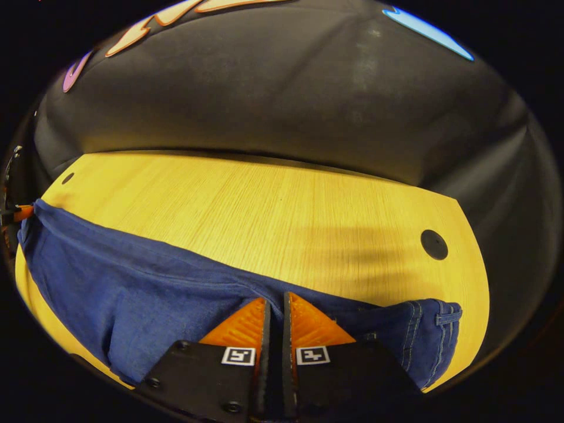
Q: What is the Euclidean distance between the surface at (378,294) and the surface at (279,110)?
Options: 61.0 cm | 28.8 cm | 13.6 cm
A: 28.8 cm
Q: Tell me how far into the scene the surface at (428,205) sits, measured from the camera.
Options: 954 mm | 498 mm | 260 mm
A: 260 mm
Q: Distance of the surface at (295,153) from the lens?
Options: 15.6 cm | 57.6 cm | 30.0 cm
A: 30.0 cm
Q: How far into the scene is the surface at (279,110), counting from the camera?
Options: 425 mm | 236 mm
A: 236 mm
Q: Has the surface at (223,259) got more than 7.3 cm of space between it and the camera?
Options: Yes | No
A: Yes
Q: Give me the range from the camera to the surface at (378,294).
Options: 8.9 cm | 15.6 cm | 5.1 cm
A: 15.6 cm
